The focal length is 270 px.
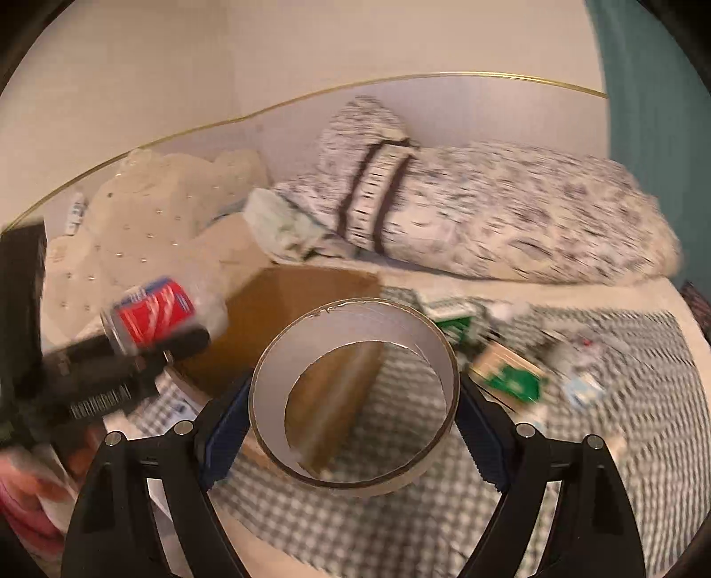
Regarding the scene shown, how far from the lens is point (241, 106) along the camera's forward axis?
4.541 feet

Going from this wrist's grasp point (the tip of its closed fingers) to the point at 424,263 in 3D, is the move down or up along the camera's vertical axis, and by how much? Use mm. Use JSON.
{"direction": "up", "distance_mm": 119}

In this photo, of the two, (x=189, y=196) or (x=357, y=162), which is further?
(x=189, y=196)

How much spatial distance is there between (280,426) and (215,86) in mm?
1949

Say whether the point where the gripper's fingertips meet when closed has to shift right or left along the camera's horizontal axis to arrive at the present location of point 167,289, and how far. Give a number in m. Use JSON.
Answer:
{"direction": "left", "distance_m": 0.134}

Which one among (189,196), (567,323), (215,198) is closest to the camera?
(567,323)

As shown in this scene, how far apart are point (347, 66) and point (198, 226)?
113.9cm

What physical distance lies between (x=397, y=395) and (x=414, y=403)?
28 mm

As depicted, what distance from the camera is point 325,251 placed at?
807mm

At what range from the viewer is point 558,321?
435mm

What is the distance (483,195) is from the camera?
0.56 meters

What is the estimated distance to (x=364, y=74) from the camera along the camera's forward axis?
1.03m

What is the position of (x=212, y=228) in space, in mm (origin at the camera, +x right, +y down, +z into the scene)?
(-475, -234, 802)

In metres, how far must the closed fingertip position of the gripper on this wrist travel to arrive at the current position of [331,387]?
0.16

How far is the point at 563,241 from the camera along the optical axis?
48.7 cm

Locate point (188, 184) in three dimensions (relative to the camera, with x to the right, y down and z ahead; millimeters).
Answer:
(-865, -593, 1140)

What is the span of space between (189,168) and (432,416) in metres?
1.52

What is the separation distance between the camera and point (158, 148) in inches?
39.59

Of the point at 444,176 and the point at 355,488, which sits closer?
the point at 355,488

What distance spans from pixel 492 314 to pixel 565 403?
21.1 centimetres

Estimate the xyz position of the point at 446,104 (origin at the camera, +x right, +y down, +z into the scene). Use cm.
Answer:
(40.7, -87.5, 96.4)

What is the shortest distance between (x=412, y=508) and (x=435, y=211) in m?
0.56

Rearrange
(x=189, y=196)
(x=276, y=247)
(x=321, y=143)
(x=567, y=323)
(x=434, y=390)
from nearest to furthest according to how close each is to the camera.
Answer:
(x=434, y=390)
(x=567, y=323)
(x=276, y=247)
(x=321, y=143)
(x=189, y=196)

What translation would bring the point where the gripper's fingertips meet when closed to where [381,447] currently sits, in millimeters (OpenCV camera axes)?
(33, 159, 195)

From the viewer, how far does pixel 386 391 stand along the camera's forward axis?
0.40 meters

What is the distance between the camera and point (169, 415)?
383 millimetres

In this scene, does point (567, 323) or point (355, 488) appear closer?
point (355, 488)
